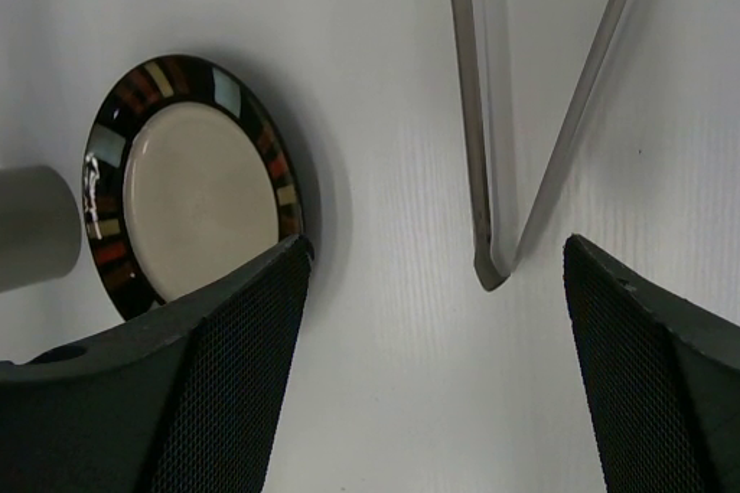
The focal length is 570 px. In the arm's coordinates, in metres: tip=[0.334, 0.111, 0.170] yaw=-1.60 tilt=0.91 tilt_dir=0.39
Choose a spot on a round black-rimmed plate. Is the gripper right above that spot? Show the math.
Round black-rimmed plate: pixel (189, 182)
Where the gripper would land: (577, 188)
Offset right in the image: about -0.279 m
Offset up in the image: about -0.012 m
Image right, in the arm's axes = (cos(yaw), sin(yaw)) = (cos(-1.60), sin(-1.60)) = (-0.029, -1.000)
Image up, in the arm's axes = (-sin(yaw), cos(yaw)) = (1.000, -0.029)
Move = offset right * image right + offset up * image up = -0.279 * (-0.029, -1.000) + (-0.012) * (1.000, -0.029) = (-0.004, 0.279) m
Target = tip + move = (0.334, 0.111) + (-0.004, 0.279) = (0.330, 0.390) m
Distance to move = sqrt((-0.004)^2 + 0.279^2) = 0.279 m
Lined up (within 0.02 m)? 0.279 >= 0.02, so no
